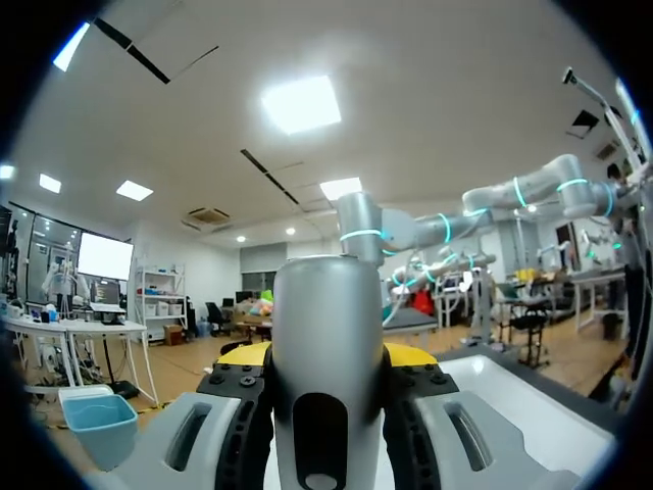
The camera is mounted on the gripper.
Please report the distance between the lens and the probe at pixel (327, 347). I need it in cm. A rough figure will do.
7 centimetres, roughly.
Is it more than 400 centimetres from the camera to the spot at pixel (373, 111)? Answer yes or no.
no
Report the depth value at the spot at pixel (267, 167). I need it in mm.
2602 millimetres, roughly.
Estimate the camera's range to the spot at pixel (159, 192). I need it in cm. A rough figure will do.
Close to 255 centimetres.
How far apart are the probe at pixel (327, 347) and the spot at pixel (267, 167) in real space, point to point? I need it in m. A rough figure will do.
It comes to 2.90 metres.
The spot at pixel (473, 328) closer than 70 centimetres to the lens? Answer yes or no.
no
